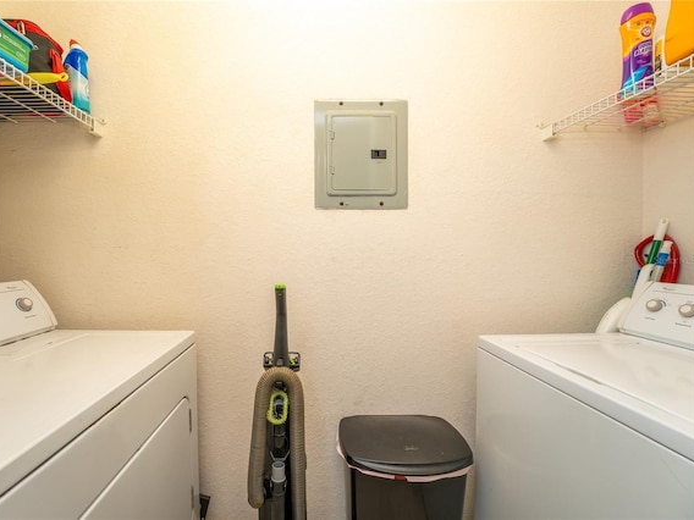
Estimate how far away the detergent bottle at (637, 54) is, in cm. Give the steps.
Opposite edges: (637, 3), (637, 90)
Actual size: about 26.4 cm
Size in pixels = 90 - 3 = 87 px
Focal length: about 330 px
Depth = focal length * actual size / size in pixels = 330 * 26.4 / 87 = 100.1 cm
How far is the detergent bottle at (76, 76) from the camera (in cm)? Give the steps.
Opposite edges: (75, 40), (78, 109)
Actual size: about 23.9 cm
Size in pixels = sqrt((78 - 75)^2 + (109 - 40)^2) = 69 px
Depth = focal length * actual size / size in pixels = 330 * 23.9 / 69 = 114.3 cm
